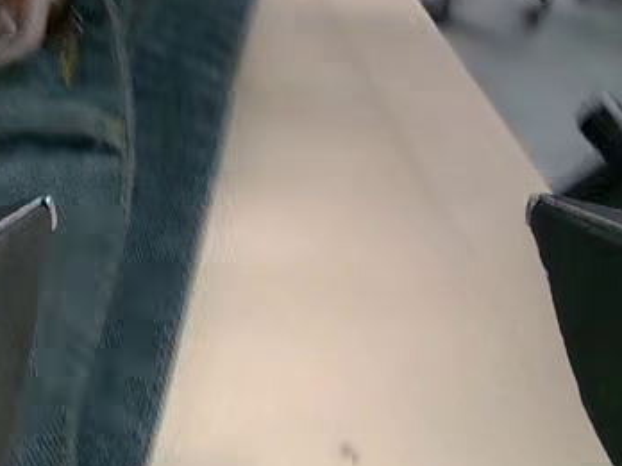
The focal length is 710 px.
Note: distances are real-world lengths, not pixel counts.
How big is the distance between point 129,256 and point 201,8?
0.419 ft

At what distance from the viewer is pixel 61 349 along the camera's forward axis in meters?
0.166

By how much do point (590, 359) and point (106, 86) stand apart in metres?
0.176

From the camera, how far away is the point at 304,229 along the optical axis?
0.228 m

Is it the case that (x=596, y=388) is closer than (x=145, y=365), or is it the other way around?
(x=596, y=388)

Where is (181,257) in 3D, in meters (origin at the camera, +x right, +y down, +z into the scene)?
(-0.037, 0.007, 0.199)

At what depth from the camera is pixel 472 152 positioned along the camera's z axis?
279mm

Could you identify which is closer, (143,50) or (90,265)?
(90,265)

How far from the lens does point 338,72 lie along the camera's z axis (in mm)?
294

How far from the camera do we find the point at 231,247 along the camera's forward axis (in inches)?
8.44

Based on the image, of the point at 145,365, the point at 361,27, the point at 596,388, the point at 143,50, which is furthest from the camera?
the point at 361,27

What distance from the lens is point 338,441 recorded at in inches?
7.13

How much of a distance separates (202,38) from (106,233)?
105mm

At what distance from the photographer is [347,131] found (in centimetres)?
26.9

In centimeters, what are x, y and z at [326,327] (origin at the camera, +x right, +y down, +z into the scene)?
(0.3, 2.6, 20.4)

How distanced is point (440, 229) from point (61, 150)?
0.125 m

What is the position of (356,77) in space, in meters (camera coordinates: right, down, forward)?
(0.018, -0.064, 0.294)

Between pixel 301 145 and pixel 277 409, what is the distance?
10.5 cm

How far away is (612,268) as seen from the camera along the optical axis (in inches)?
3.41

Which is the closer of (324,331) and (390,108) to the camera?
(324,331)

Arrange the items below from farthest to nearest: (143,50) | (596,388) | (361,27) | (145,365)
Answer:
(361,27) → (143,50) → (145,365) → (596,388)

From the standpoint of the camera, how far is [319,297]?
0.692 feet
